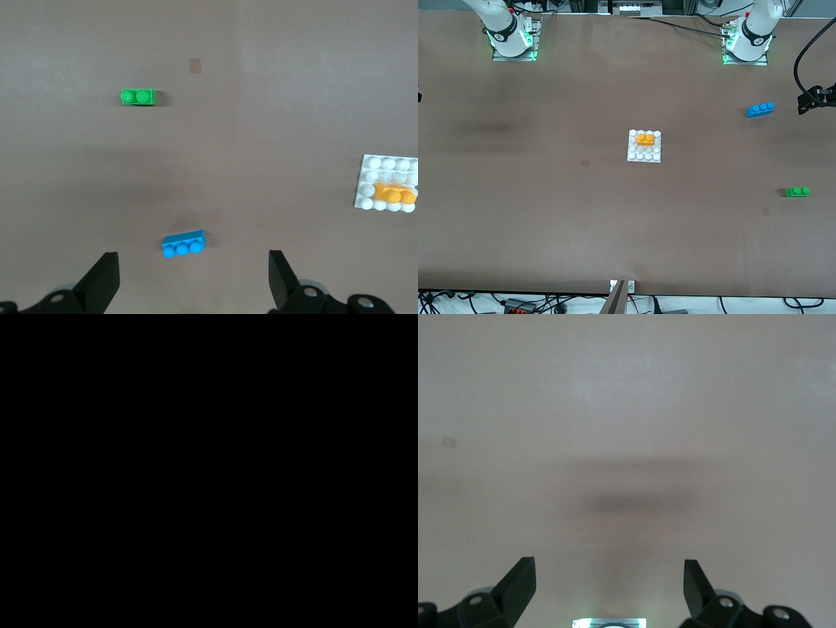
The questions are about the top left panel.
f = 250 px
Please estimate how far the green brick at <138, 97> lies ahead of the gripper tips along its pointing axis. Give it in mm. Number only. -> 357
Given the gripper's current pointing direction, how far ahead of the fingertips is the blue brick at <183, 242>? Give it in mm. Number only. -> 403
What lateral and vertical jog brings the TCP onto the line toward the green brick at <138, 97>? Give it in mm. Number only. Use signs: + is right and up. -> [-135, 156]
